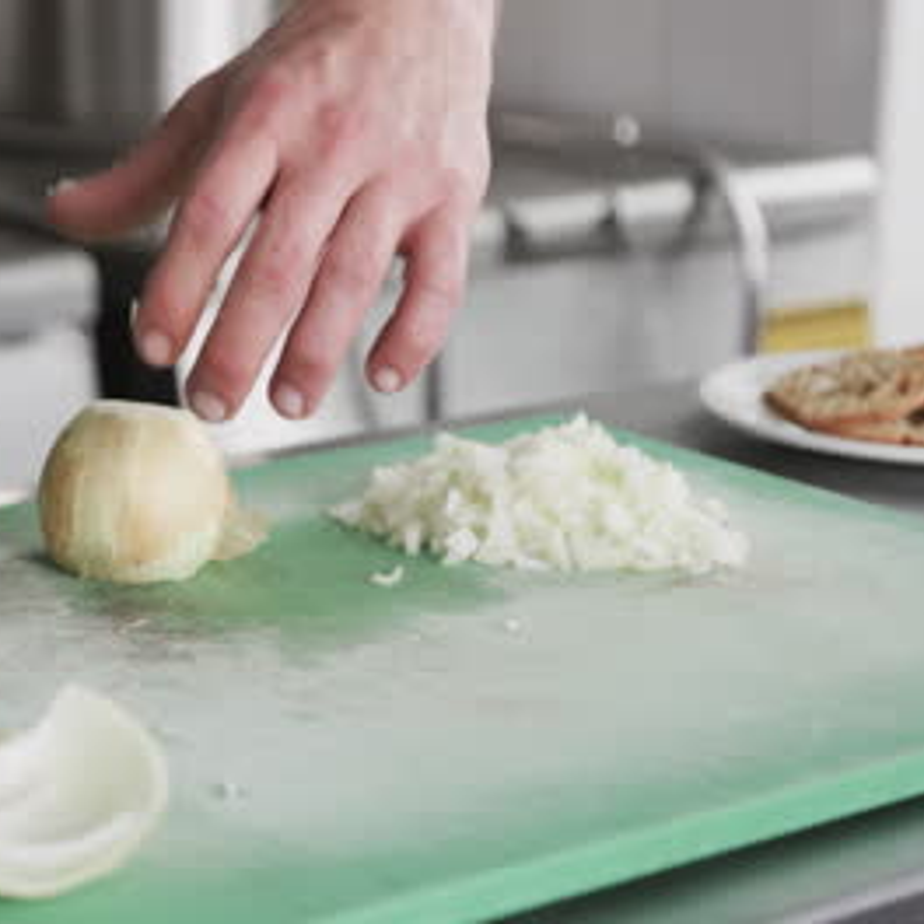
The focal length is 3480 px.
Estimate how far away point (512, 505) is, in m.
1.264
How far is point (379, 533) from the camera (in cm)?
129.0
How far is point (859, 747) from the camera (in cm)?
107.9
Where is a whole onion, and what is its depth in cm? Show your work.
Location: (138, 495)
Opposite edges: (47, 470), (264, 533)
Apparent size = sqrt((264 - 47)^2 + (533 - 470)^2) = 226 px
True size ≈ 8.0 cm
Distance from the camera = focal length * true size / apparent size = 3480 * 8.0 / 226 = 123.2 cm
